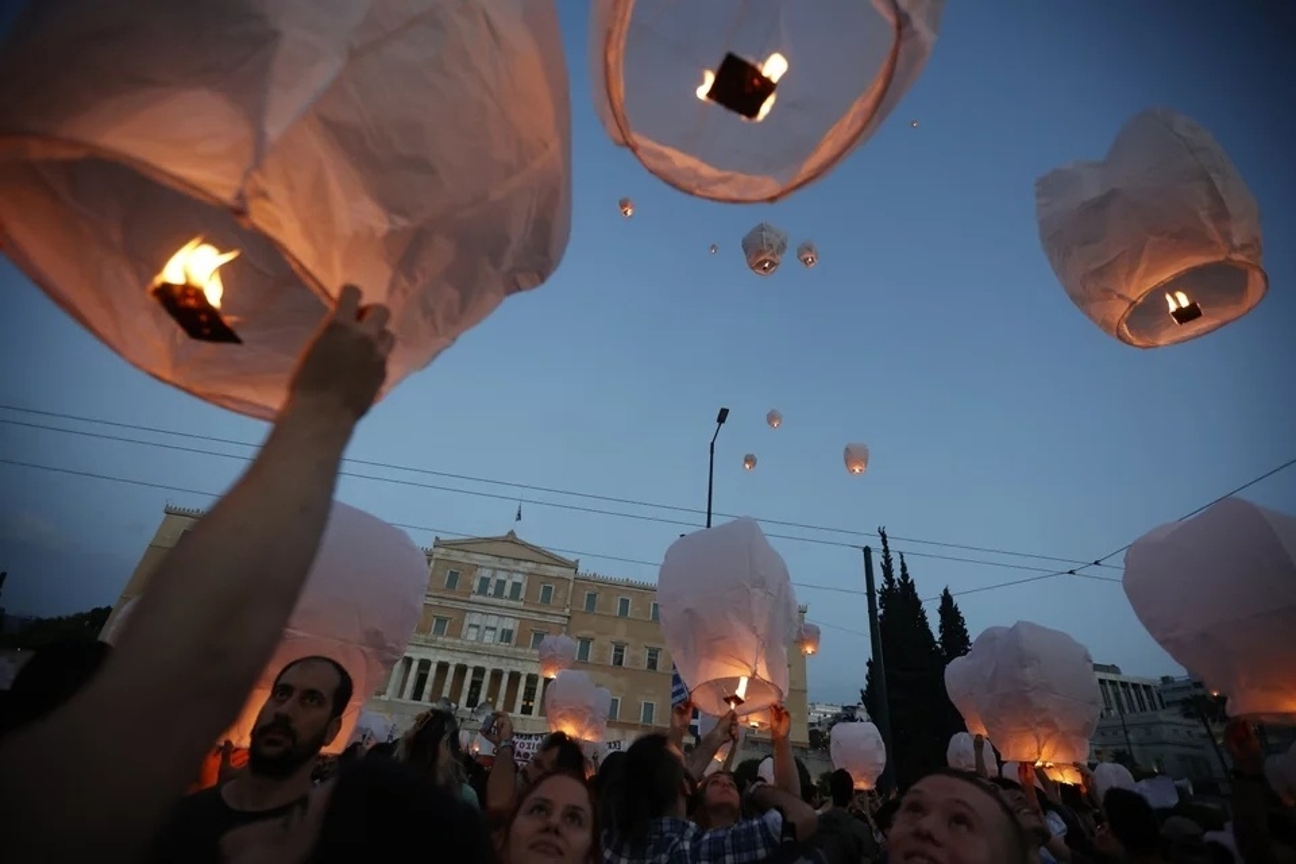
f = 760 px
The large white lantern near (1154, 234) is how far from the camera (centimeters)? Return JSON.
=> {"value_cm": 284}
